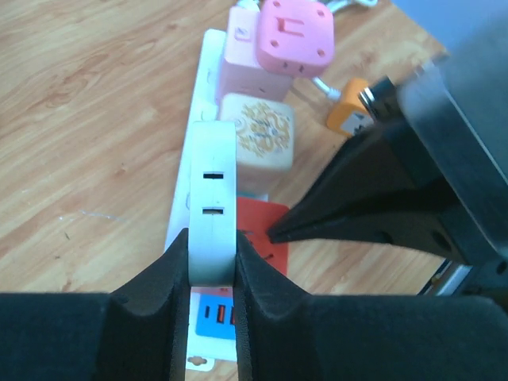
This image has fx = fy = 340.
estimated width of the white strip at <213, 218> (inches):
0.6
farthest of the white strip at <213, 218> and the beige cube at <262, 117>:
beige cube
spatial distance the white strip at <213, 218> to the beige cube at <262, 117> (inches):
5.8
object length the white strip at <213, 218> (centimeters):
5.9
